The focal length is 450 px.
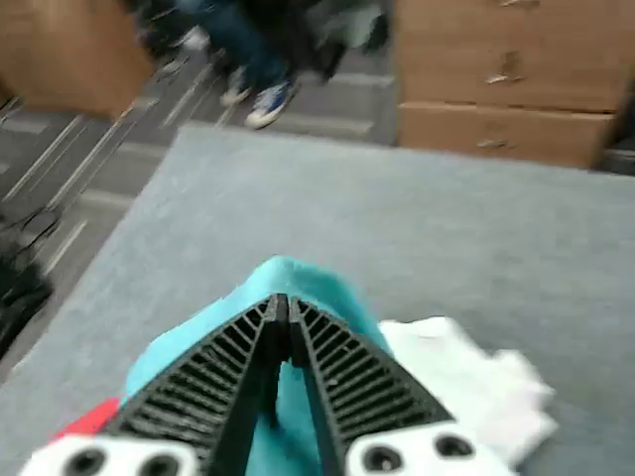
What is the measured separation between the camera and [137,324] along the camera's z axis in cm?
45.5

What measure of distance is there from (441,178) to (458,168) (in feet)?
0.063

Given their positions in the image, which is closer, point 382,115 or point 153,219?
point 153,219

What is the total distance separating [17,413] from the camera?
45.4 cm

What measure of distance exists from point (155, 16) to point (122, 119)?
475 mm

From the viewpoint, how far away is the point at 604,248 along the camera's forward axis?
34.9cm

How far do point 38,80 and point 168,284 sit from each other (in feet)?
6.074

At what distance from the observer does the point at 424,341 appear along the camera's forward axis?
344mm

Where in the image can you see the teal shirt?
(301, 399)

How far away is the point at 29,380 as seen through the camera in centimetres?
47.2

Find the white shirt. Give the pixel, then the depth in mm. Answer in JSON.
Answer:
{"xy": [468, 389], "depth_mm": 315}

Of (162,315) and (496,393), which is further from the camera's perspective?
(162,315)

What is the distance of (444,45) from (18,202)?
5.636 feet

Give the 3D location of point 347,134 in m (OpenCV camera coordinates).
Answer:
(0.142, -0.330, 1.504)

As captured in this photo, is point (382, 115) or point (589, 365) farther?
point (382, 115)

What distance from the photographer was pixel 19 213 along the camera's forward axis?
5.890 feet

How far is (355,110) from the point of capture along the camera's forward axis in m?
1.555

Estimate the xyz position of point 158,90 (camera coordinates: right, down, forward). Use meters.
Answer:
(-0.639, -0.620, 1.971)

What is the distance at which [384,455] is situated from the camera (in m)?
0.073
